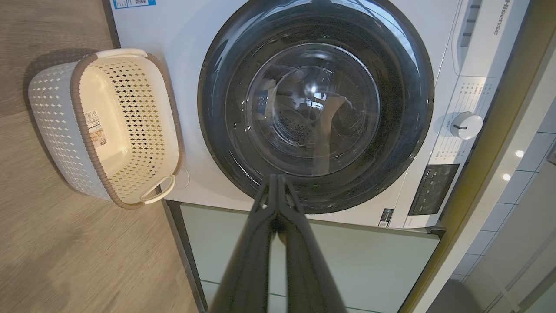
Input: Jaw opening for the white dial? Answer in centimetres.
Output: 5.6 cm
